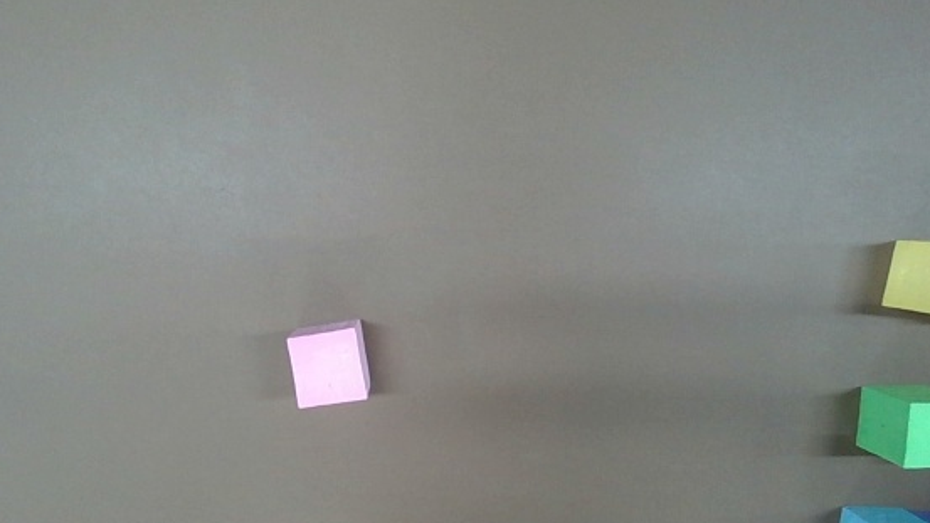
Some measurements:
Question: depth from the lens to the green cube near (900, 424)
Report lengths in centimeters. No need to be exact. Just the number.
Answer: 57

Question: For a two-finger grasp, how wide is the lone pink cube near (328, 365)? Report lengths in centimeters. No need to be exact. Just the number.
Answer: 6

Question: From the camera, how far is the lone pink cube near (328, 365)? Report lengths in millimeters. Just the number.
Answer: 552

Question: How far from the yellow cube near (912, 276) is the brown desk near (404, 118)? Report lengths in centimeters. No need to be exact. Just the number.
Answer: 47

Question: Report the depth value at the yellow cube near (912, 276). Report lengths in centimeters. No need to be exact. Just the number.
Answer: 57

